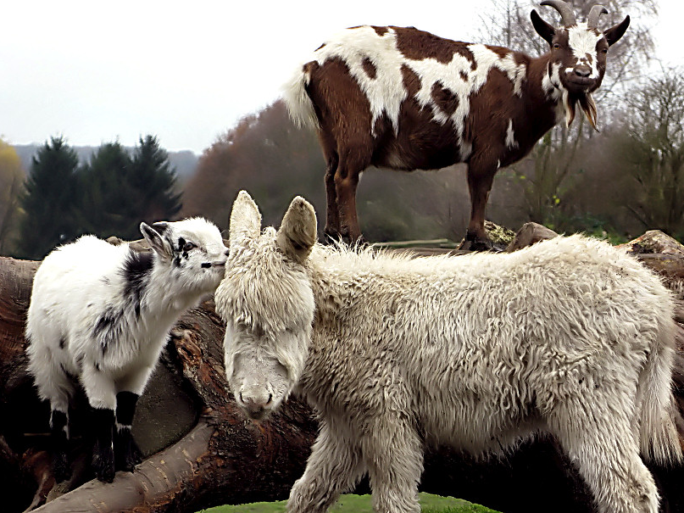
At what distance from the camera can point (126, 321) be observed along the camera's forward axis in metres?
4.07

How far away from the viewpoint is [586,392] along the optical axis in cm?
345

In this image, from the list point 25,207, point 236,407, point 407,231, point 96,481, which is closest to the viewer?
point 96,481

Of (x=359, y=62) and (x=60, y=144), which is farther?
(x=60, y=144)

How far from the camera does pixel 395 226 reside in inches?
505

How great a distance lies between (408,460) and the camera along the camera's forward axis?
11.7 feet

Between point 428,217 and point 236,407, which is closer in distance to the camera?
point 236,407

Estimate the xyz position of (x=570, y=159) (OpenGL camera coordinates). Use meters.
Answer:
(5.34, 2.25, -16.69)

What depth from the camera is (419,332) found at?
3.65m

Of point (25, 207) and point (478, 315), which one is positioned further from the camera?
point (25, 207)

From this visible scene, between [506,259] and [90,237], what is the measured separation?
2.82 m

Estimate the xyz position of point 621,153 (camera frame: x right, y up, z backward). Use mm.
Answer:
(6578, 2413, -16834)

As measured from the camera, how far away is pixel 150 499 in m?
4.41

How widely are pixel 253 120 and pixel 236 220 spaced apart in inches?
441

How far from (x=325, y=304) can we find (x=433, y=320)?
56 centimetres

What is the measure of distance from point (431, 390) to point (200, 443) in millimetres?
2034

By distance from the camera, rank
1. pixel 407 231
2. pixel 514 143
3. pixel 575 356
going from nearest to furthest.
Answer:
pixel 575 356
pixel 514 143
pixel 407 231

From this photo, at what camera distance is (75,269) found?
442 cm

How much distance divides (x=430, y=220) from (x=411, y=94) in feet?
25.0

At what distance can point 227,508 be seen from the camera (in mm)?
7228

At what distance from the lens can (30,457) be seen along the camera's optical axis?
5346 mm

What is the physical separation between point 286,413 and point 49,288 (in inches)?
75.0

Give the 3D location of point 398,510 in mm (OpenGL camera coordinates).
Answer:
(280, -1250, -3537)
